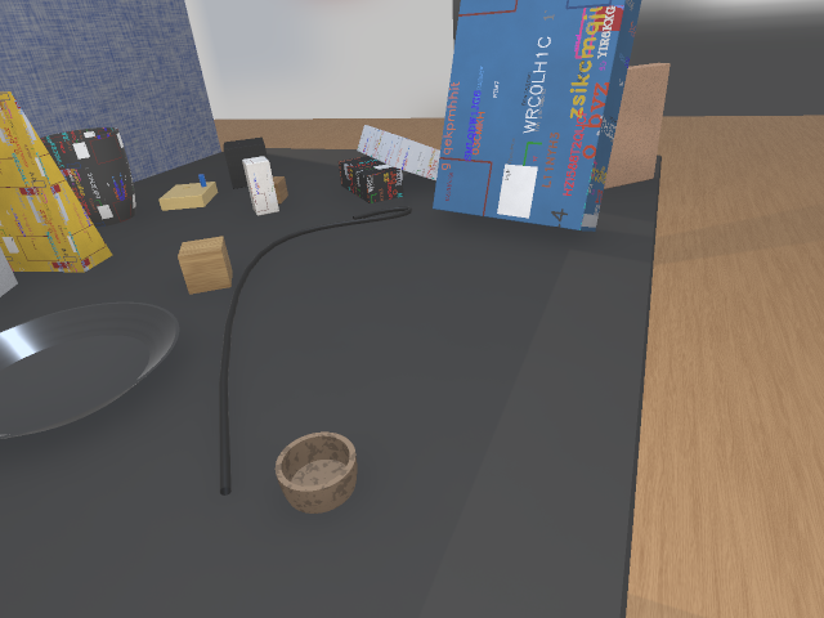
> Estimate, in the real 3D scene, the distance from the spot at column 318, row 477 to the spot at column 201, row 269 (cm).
24 cm
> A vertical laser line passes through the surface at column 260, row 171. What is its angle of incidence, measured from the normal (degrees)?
90 degrees
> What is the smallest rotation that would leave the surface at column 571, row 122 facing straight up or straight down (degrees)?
70 degrees
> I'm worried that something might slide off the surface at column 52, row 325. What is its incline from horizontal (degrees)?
36 degrees
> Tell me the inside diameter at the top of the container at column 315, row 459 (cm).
3 cm
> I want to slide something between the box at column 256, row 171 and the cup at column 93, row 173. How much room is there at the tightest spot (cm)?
14 cm
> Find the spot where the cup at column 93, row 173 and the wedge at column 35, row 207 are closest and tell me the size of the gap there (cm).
8 cm
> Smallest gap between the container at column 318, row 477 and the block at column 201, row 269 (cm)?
22 cm
